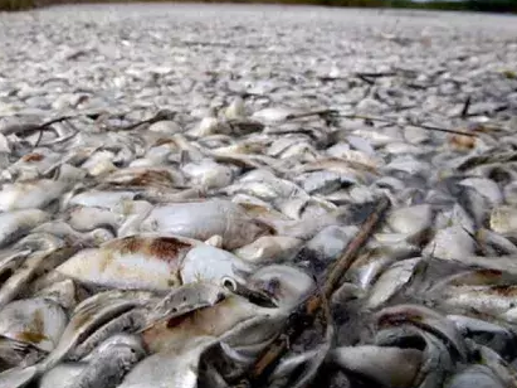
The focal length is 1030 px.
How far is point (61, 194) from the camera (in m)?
1.607
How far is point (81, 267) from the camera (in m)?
1.350
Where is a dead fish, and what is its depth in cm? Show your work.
Pixel: (204, 222)
Edge pixels: (120, 232), (271, 229)
Apparent size = √((271 − 120)² + (232 − 229)²) = 151 px
Real size ≈ 20.9 cm
Depth = focal length × real size ÷ apparent size = 1030 × 20.9 ÷ 151 = 142.6 cm
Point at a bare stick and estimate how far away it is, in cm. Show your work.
Pixel: (375, 120)
Edge pixels: (287, 117), (476, 135)
Apparent size = √((476 − 287)² + (135 − 117)²) = 190 px
Real size ≈ 38.8 cm
Depth = focal length × real size ÷ apparent size = 1030 × 38.8 ÷ 190 = 210.3 cm
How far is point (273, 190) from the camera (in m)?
1.593
